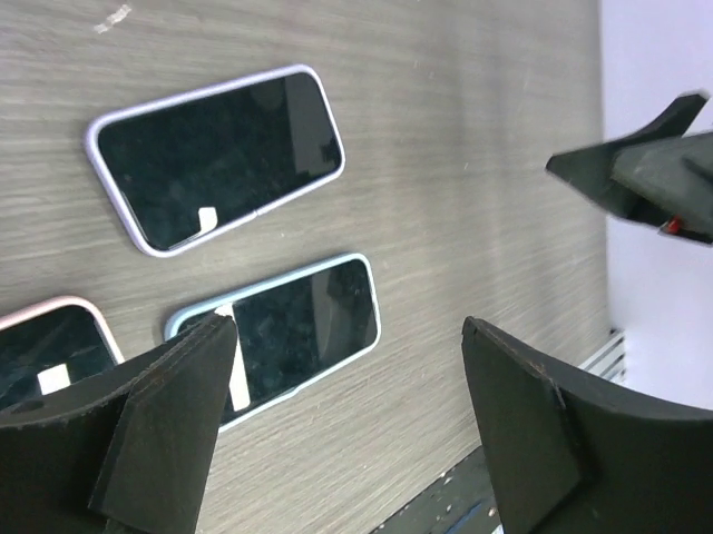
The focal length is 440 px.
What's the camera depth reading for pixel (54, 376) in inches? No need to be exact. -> 8 inches.
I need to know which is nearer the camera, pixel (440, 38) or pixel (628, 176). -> Pixel (628, 176).
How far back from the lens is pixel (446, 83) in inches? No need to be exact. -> 16 inches.
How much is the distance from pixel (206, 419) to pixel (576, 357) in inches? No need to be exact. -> 24 inches.
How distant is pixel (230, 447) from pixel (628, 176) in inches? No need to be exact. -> 11 inches.
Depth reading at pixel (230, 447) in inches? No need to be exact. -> 11 inches.
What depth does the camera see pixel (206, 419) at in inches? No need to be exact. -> 5 inches.
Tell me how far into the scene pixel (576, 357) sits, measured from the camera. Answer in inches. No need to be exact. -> 24 inches.
